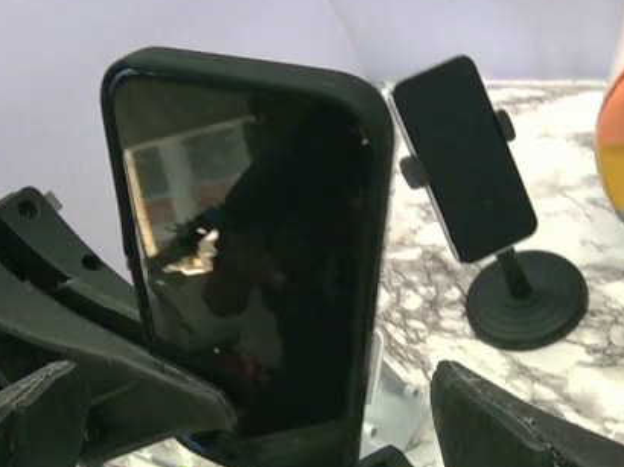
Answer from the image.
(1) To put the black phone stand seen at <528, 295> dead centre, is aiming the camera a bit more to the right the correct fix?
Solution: yes
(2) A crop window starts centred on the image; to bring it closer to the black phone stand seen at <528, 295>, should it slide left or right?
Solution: right
